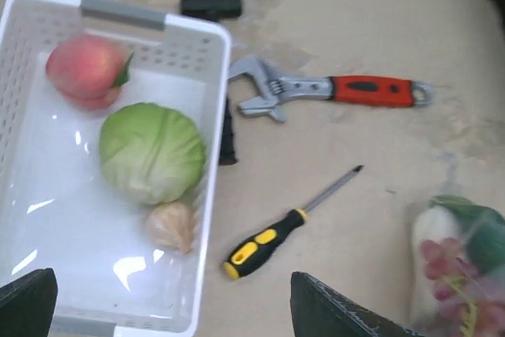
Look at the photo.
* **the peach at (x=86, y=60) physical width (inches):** 2.6
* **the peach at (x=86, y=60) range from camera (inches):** 15.1
